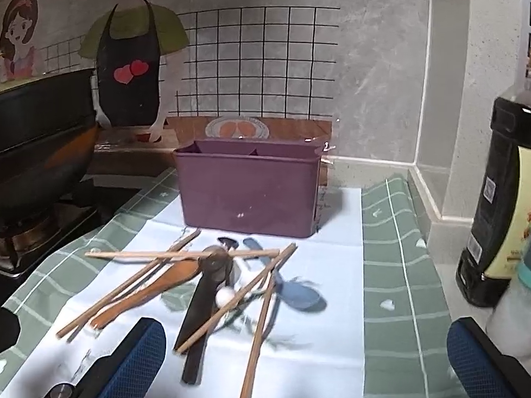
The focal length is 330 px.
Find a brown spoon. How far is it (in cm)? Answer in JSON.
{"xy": [179, 271], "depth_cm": 34.8}
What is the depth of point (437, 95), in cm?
41.7
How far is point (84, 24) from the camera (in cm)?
48.1
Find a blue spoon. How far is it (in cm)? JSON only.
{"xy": [297, 295], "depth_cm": 32.3}
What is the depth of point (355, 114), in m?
0.525
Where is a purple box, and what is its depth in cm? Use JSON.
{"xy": [240, 185], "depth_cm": 40.3}
